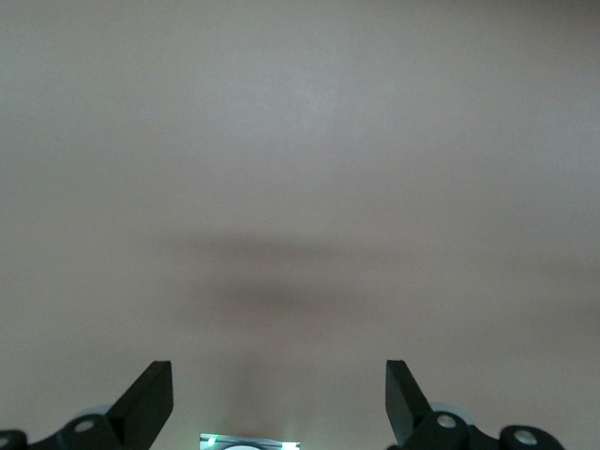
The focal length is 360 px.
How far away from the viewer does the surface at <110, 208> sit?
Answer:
about 61.5 centimetres
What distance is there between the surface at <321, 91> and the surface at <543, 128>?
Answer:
about 37.3 centimetres
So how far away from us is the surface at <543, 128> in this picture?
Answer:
about 59.5 centimetres
